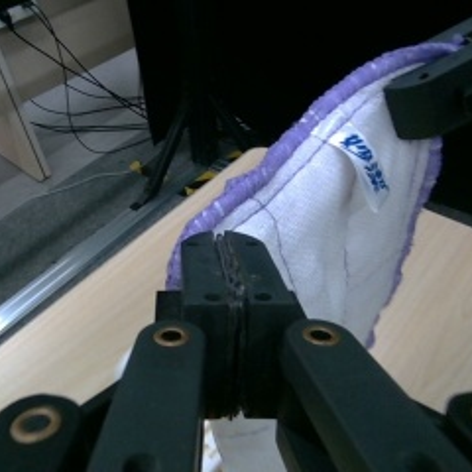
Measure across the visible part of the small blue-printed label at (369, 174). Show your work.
True size ≈ 2.6 cm
Opposite edges: (341, 129), (385, 199)
Size in pixels = √((385 − 341)² + (199 − 129)²) = 83 px
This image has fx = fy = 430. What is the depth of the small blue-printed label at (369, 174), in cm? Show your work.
Depth = focal length × true size ÷ size in pixels = 430 × 2.6 ÷ 83 = 13.5 cm
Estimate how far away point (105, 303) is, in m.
0.484
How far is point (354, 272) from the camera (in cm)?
13.1
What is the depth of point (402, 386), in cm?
38.0
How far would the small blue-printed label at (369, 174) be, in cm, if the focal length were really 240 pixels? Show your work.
Depth = focal length × true size ÷ size in pixels = 240 × 2.6 ÷ 83 = 7.5 cm
